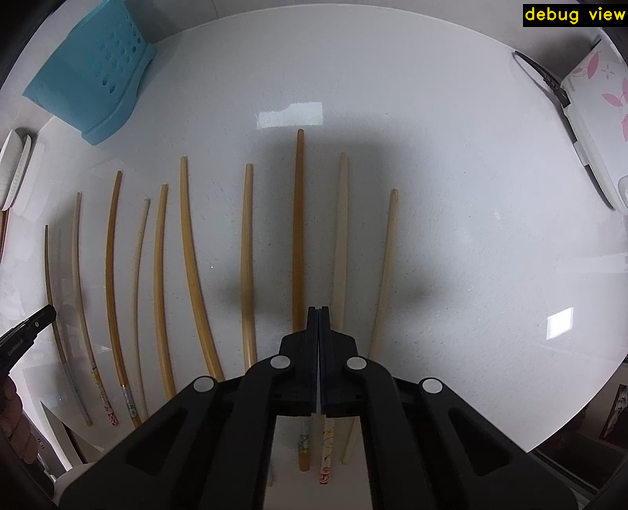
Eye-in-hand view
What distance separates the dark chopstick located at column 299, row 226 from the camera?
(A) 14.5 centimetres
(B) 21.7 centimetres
A
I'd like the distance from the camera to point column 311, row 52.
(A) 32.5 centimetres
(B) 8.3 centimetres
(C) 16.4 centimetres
C
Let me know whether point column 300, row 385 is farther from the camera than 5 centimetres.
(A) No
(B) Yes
B
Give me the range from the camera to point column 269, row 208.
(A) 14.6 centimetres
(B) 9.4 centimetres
A
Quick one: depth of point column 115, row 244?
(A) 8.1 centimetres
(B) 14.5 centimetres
B
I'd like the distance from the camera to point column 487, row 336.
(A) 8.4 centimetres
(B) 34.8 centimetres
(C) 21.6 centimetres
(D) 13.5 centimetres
D
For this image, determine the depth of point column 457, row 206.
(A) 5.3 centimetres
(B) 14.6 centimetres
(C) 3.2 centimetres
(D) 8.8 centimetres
B
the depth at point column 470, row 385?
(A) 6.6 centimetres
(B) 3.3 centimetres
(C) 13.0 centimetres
C
